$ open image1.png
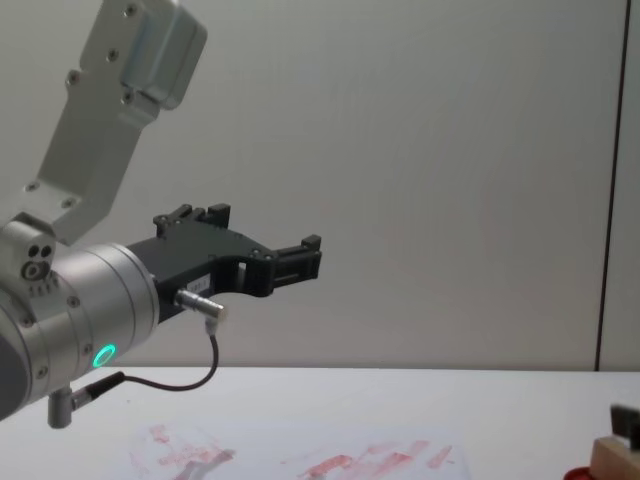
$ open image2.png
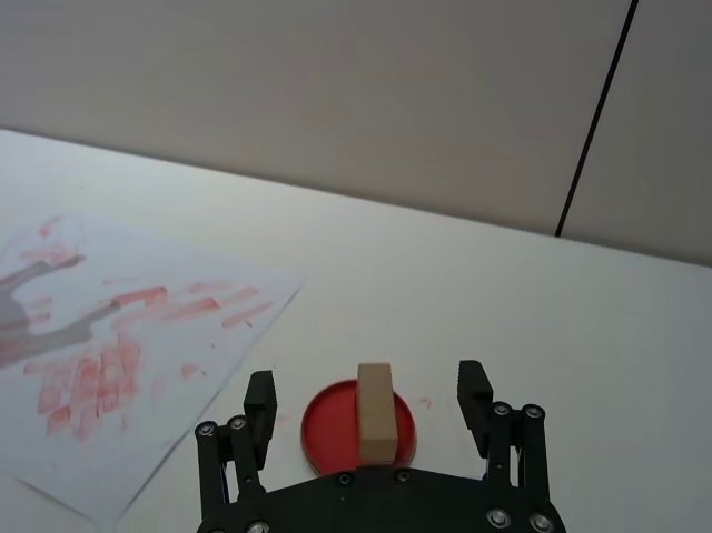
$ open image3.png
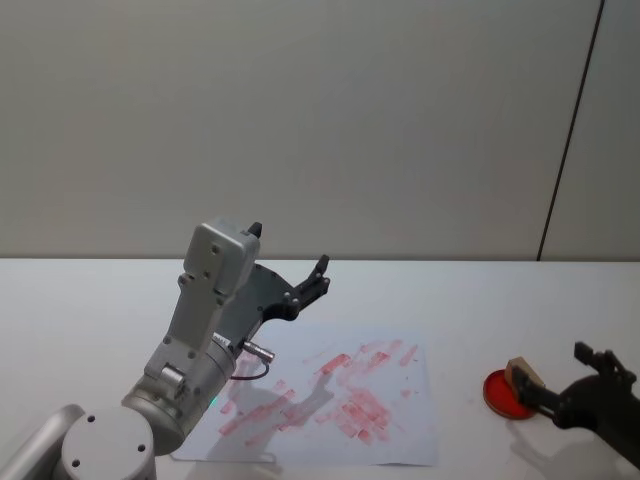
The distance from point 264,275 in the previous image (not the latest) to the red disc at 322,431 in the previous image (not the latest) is 6 inches.
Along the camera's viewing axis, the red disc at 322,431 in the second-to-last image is 11 inches out.
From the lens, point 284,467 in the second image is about 11 inches away.
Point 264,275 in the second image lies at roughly 15 inches from the camera.
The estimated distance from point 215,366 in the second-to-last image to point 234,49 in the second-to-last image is 13 inches.
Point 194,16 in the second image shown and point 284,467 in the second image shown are 17 inches apart.
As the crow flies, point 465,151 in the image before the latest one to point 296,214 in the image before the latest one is 7 inches.
